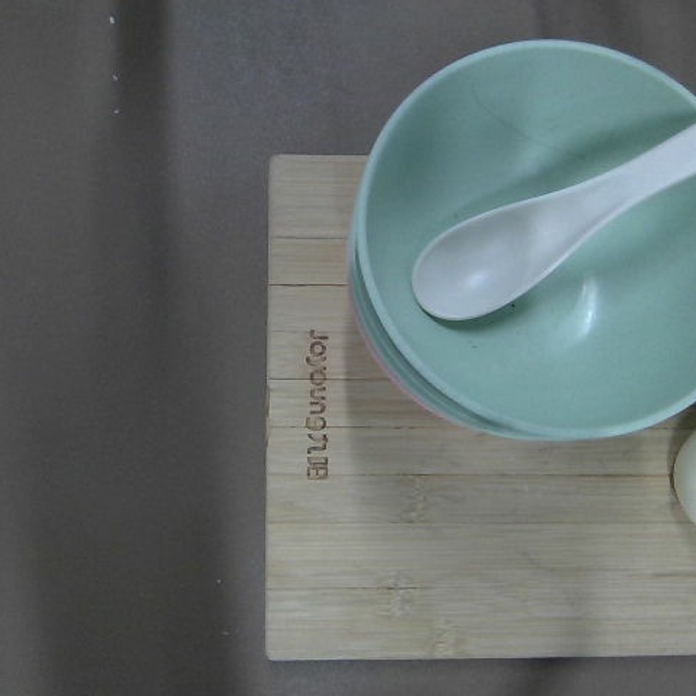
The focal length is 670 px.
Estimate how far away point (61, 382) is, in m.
0.32
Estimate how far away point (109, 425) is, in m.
0.32
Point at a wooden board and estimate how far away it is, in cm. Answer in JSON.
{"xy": [427, 537], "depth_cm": 31.7}
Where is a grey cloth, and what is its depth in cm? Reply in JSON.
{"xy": [63, 155], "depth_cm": 33.1}
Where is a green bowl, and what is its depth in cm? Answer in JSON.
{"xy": [640, 325], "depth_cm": 25.6}
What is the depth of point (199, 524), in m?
0.32
